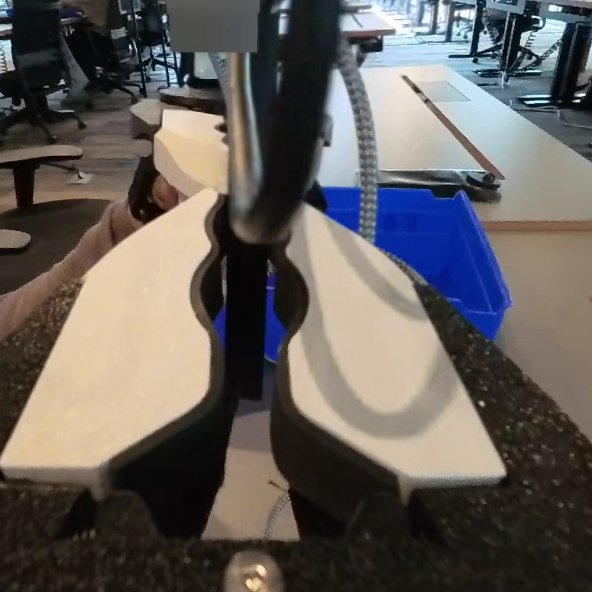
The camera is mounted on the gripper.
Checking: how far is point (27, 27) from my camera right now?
304.7 centimetres

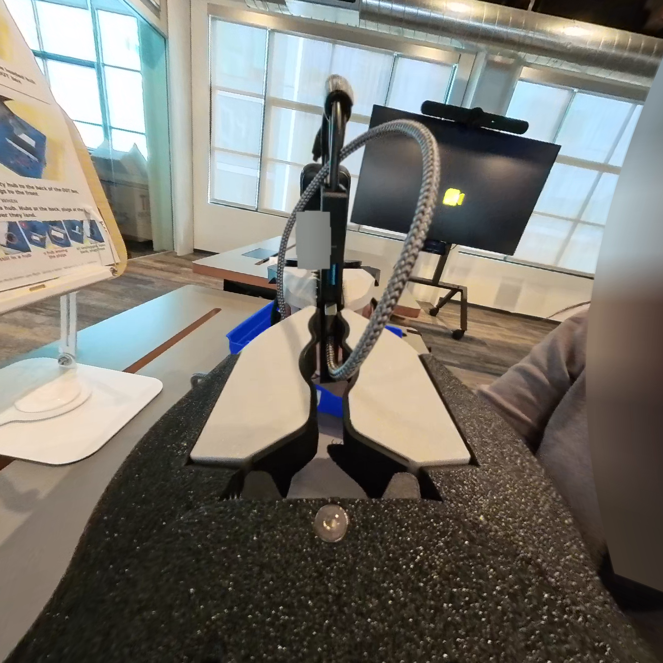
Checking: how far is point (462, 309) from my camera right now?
296.7 centimetres

